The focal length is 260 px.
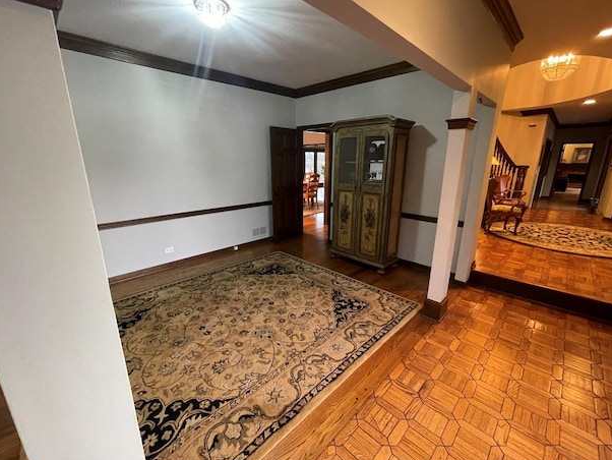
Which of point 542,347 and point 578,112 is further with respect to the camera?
point 578,112

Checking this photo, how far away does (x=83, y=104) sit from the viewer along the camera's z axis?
264 centimetres

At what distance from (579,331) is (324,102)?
4039 mm

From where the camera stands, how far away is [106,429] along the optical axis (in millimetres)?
725

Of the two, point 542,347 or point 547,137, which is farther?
point 547,137

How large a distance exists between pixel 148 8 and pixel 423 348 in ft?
11.5

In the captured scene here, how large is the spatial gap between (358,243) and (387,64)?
2270 millimetres

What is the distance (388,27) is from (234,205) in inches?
134

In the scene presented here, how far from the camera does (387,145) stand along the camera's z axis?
303 centimetres

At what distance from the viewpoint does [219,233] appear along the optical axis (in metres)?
4.03

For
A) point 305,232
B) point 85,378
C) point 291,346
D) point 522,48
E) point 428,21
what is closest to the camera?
point 85,378

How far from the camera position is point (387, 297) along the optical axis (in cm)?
283

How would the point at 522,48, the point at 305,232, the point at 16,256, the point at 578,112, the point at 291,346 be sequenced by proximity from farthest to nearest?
1. the point at 578,112
2. the point at 305,232
3. the point at 522,48
4. the point at 291,346
5. the point at 16,256

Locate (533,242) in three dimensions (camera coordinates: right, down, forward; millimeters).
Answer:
(3525, 192, 4037)

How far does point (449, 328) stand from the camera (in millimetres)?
2382

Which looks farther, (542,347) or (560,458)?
(542,347)

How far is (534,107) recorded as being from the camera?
5.68 m

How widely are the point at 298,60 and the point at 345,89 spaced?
994 millimetres

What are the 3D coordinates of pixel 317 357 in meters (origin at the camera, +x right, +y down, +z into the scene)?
(0.09, 0.98, 2.01)

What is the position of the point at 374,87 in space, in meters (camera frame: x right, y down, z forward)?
(0.92, -1.92, 3.46)

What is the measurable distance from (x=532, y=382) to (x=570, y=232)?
4.29 m

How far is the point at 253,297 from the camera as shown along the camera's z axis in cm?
280

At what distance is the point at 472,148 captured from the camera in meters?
2.87
